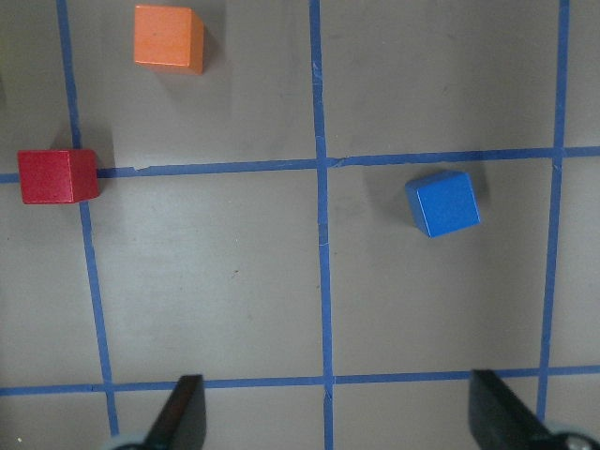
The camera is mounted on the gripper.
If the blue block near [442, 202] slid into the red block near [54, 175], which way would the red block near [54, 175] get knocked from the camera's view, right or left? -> left
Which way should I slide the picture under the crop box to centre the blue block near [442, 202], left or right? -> left
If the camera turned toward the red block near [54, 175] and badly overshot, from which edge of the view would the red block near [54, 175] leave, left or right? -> right
